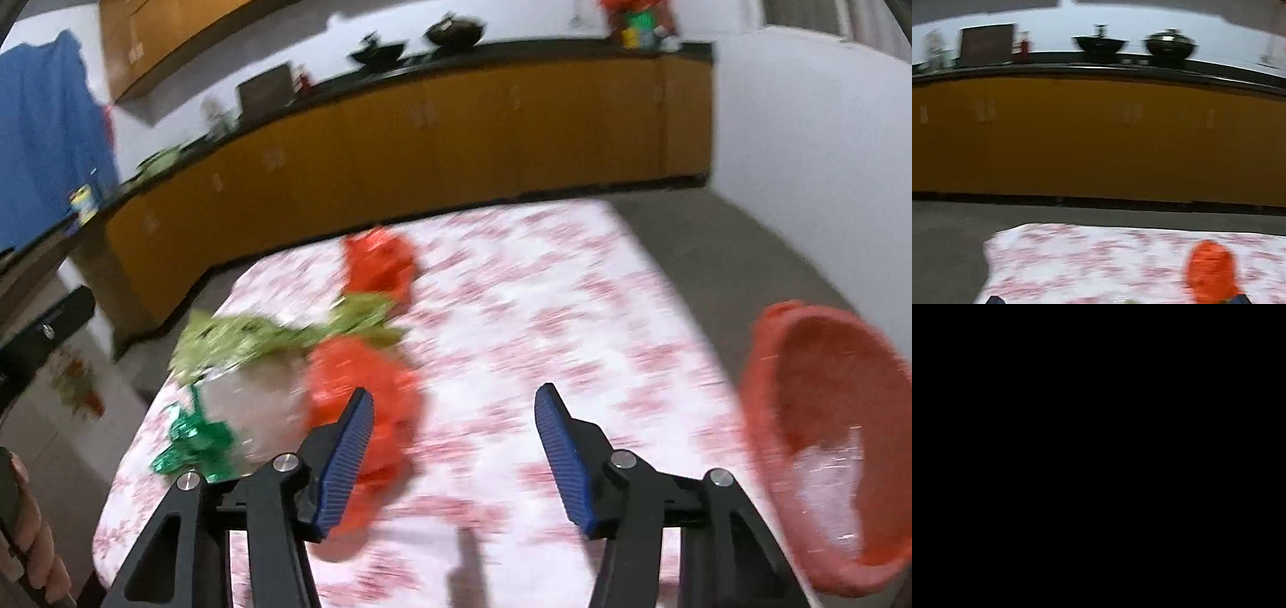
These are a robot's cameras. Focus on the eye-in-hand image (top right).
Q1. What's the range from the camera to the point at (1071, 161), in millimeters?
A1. roughly 1702 mm

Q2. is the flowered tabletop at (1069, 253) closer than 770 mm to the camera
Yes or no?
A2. yes

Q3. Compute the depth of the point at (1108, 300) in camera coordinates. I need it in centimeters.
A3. roughly 34.8 cm

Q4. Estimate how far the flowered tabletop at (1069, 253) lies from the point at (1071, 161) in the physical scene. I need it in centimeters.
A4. roughly 126.3 cm

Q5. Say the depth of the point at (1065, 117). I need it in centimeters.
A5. roughly 164.6 cm

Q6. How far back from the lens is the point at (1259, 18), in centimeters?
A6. roughly 197.8 cm

